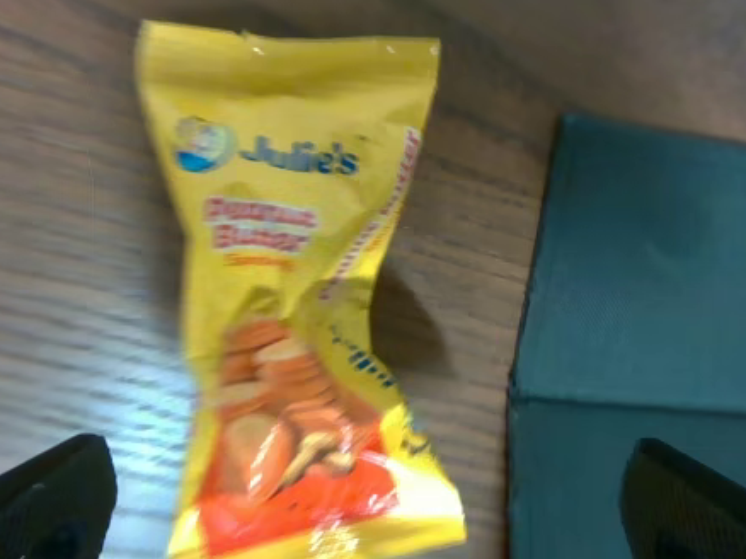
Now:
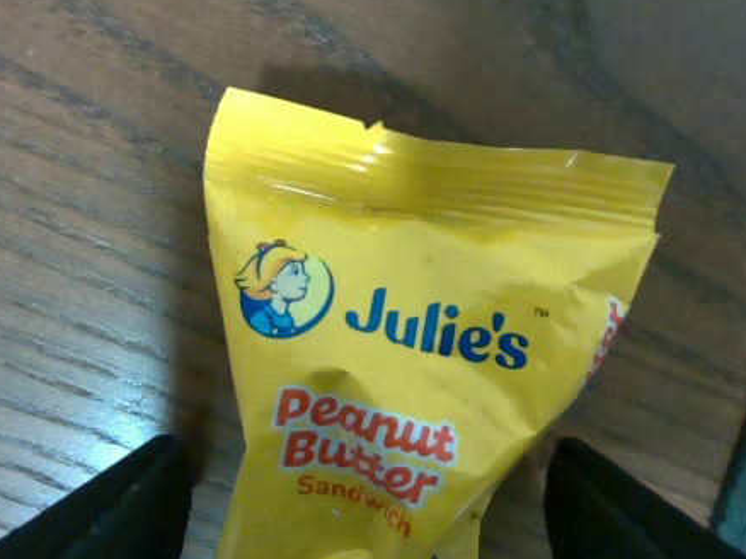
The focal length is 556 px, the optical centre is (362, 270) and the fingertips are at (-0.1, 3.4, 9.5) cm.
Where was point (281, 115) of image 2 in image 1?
[184, 36]
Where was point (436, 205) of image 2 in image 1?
[293, 82]
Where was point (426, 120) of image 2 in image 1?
[286, 32]
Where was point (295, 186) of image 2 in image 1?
[199, 82]
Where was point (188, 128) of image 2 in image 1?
[119, 57]
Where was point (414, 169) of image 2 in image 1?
[275, 61]
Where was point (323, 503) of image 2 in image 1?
[242, 269]
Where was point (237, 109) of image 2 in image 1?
[152, 35]
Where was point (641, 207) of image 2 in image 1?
[422, 69]
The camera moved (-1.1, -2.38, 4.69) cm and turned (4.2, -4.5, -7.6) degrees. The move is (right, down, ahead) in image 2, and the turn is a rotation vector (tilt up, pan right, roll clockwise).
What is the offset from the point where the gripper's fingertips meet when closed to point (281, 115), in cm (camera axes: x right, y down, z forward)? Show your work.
In image 1: (184, 36)
Lens distortion: small
Corrected for the turn = (184, 36) rotated by (-4.2, 4.5, 7.6) degrees = (263, 69)
Parallax in y = 69 − 115 = -46 px
Pixels from centre = 69 − 270 = -201 px
Depth = (focal length × move down − pixels from centre × move ahead) / parallax = (556 × (-2.38) − (-201) × 4.69) / (-46) = (-1323.28 − (-942.69)) / (-46) = -380.59 / (-46) = 8.3 cm
Right of the camera = (x − centre x) × depth / focal length = (281 − 362) × 8.3 / 556 = -1.2 cm
Down from the camera = (y − centre y) × depth / focal length = (115 − 270) × 8.3 / 556 = -2.3 cm
From the fingertips = (right, down, depth) − fingertips = (-1.2, -2.3, 8.3) − (-0.1, 3.4, 9.5) = (-1.1, -5.7, -1.2) cm
If I closed now, would that point be between the fingertips? no
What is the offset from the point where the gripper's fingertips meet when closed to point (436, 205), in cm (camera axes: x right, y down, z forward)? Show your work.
In image 1: (293, 82)
Lens distortion: small
Corrected for the turn = (293, 82) rotated by (-4.2, 4.5, 7.6) degrees = (360, 123)
Parallax in y = 123 − 205 = -82 px
Pixels from centre = 123 − 270 = -147 px
Depth = (focal length × move down − pixels from centre × move ahead) / parallax = (556 × (-2.38) − (-147) × 4.69) / (-82) = (-1323.28 − (-689.43)) / (-82) = -633.85 / (-82) = 7.7 cm
Right of the camera = (x − centre x) × depth / focal length = (436 − 362) × 7.7 / 556 = 1.0 cm
Down from the camera = (y − centre y) × depth / focal length = (205 − 270) × 7.7 / 556 = -0.9 cm
From the fingertips = (right, down, depth) − fingertips = (1.0, -0.9, 7.7) − (-0.1, 3.4, 9.5) = (1.1, -4.3, -1.8) cm
If I closed now, would that point be between the fingertips? no
